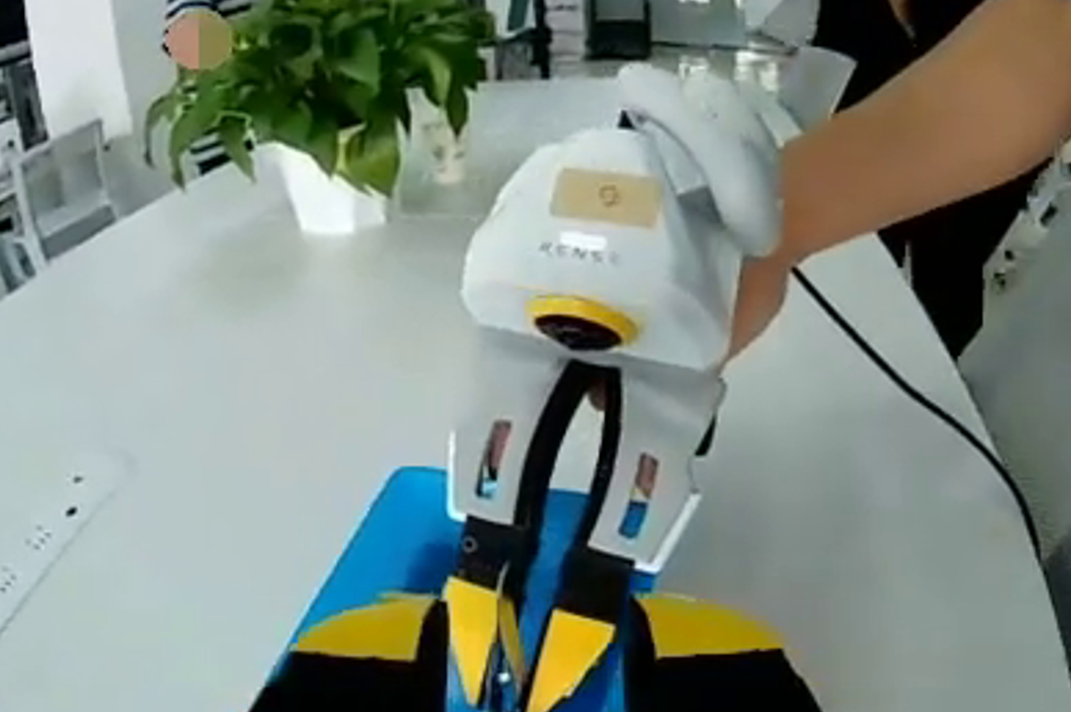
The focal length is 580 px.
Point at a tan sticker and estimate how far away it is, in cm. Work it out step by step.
Pixel: (589, 194)
Edge pixels: (556, 192), (660, 203)
Apparent size = sqrt((660 - 556)^2 + (203 - 192)^2) = 105 px
True size ≈ 2.4 cm
Distance = focal length * true size / apparent size = 580 * 2.4 / 105 = 13.3 cm
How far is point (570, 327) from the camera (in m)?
0.141
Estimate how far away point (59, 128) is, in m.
2.478
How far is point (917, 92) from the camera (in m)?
0.195
